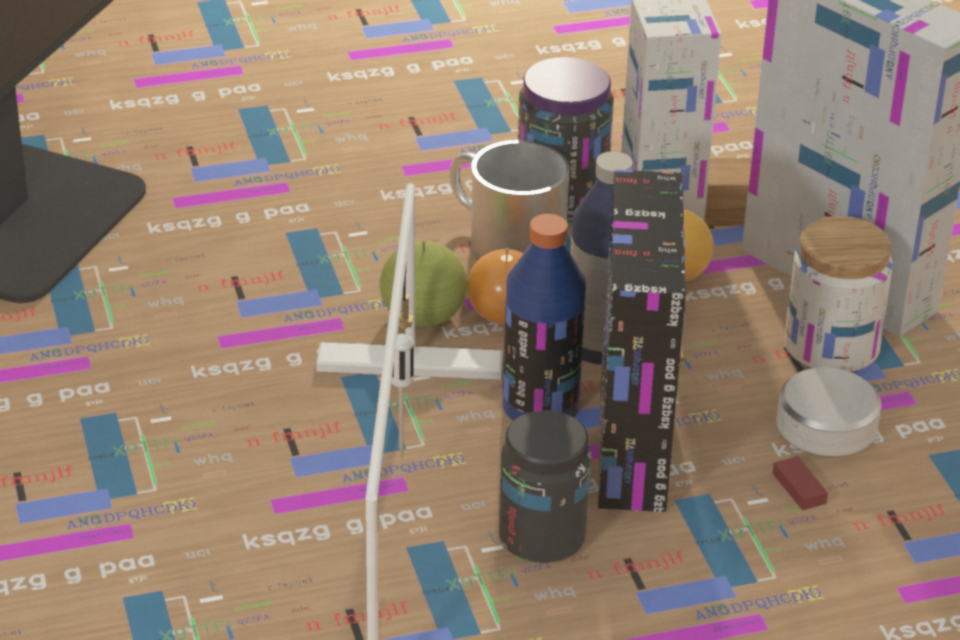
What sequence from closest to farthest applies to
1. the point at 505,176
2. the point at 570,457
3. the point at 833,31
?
the point at 570,457 < the point at 833,31 < the point at 505,176

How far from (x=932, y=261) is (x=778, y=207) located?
152 mm

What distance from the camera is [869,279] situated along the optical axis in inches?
79.79

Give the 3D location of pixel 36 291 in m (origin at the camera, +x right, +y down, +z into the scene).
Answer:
(-0.398, -0.026, 2.141)

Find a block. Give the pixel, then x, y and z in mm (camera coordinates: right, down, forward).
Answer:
(800, 483), at (261, 133, 1948)

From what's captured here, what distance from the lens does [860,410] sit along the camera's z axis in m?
1.989

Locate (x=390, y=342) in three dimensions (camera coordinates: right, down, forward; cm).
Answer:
(-6.7, 1.7, 179.4)

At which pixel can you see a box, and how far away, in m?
(672, 92), 2.157 m

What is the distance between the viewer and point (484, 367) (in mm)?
2063

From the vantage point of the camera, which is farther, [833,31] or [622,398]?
[833,31]

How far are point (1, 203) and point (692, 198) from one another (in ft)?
2.108

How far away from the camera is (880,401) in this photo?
6.578 ft

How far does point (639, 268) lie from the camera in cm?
182.6

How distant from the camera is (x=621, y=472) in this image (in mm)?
1911

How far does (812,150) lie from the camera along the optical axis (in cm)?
211.0

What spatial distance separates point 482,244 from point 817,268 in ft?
1.085

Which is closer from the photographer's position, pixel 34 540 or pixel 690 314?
pixel 34 540

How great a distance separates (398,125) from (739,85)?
0.361 metres

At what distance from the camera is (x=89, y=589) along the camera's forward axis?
1.849 meters
